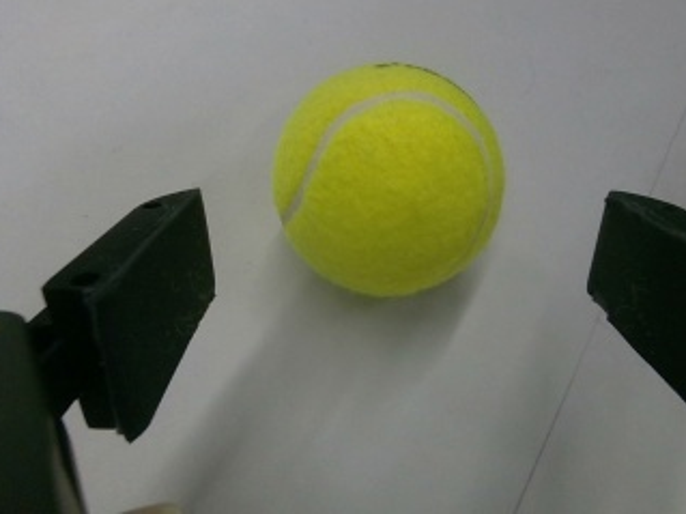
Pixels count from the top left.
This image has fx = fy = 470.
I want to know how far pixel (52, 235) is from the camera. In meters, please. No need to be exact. 0.15m
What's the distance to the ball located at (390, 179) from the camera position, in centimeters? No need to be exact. 11cm
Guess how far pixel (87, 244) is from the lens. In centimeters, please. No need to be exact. 15cm
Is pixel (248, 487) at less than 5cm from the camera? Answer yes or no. No
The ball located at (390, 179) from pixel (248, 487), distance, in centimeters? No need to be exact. 9cm
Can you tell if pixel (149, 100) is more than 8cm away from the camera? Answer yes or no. Yes
